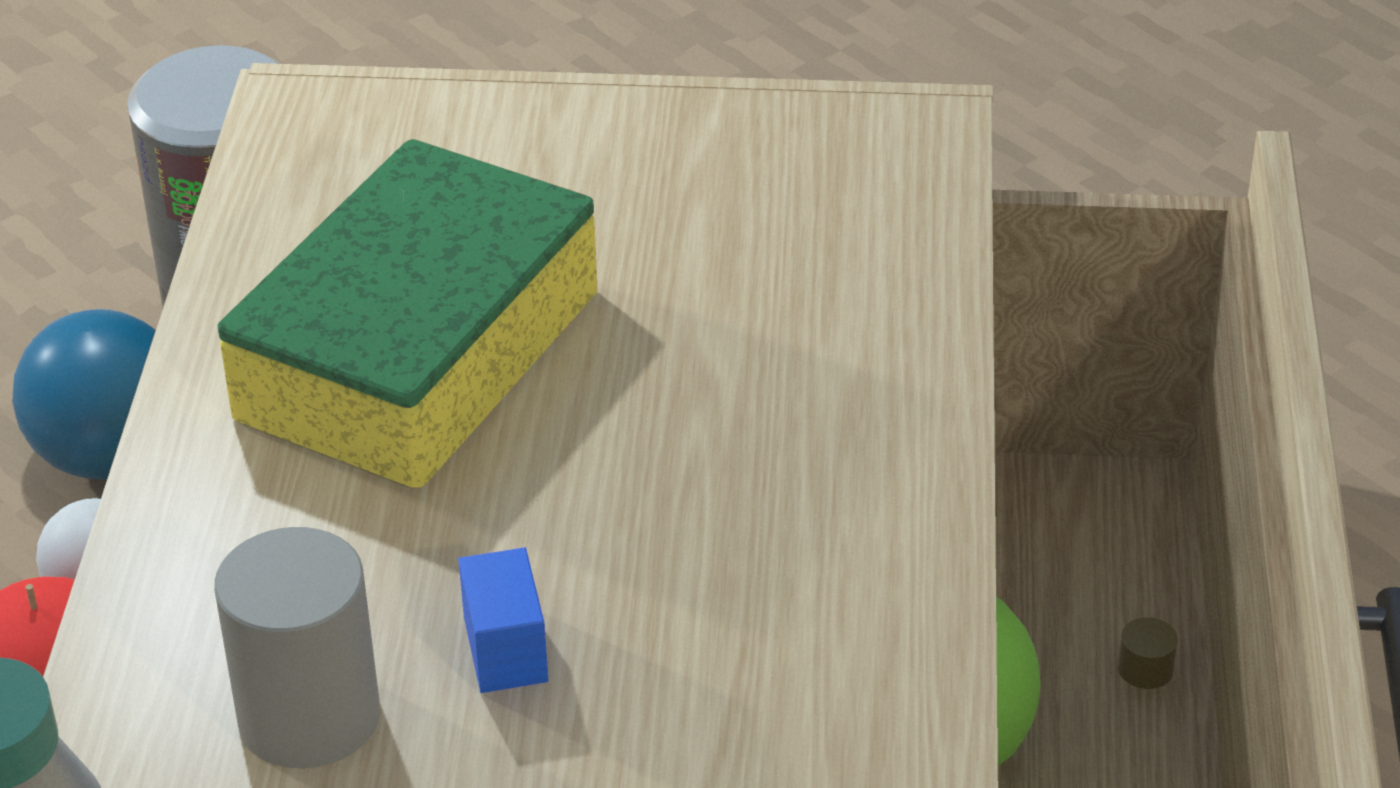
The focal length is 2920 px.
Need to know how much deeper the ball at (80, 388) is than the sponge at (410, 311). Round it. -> Approximately 21cm.
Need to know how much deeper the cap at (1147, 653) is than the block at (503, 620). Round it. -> Approximately 22cm.
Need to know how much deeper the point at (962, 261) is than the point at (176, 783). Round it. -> Approximately 17cm.
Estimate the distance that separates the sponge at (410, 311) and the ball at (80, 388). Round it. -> It comes to 26cm.
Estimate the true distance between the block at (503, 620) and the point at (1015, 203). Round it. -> Roughly 33cm in a straight line.
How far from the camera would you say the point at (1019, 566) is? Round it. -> Around 110cm.
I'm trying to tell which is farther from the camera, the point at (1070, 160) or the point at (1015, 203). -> The point at (1070, 160) is further away.
